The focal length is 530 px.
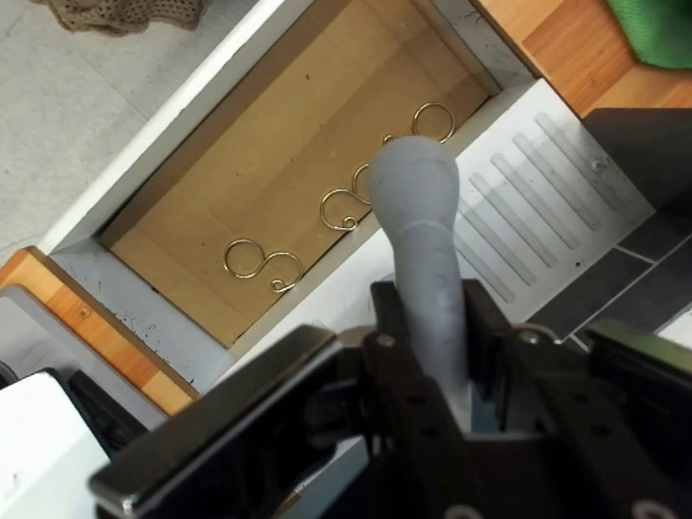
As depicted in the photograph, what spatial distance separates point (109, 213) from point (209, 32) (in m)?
0.570

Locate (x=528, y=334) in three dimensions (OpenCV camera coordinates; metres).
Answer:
(0.044, 0.018, 0.129)

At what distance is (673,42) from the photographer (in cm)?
30.6

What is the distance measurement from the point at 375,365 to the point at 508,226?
0.255m

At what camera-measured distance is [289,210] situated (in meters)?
0.448

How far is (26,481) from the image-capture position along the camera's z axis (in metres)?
0.350

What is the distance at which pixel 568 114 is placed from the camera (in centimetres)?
32.5

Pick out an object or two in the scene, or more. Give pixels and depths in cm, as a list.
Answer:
- open drawer [290,129]: 42.7 cm

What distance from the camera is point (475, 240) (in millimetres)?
346

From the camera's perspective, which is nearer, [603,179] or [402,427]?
[402,427]

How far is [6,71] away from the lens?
0.898m

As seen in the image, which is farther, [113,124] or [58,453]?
[113,124]

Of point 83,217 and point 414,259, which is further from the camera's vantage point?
point 83,217

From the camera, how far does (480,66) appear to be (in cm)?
40.2

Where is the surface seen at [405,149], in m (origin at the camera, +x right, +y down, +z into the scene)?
(0.021, -0.039, 0.187)

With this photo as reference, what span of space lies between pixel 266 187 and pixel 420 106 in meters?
0.142

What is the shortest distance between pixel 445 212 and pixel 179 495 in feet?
0.408

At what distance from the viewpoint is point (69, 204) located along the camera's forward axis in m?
0.938
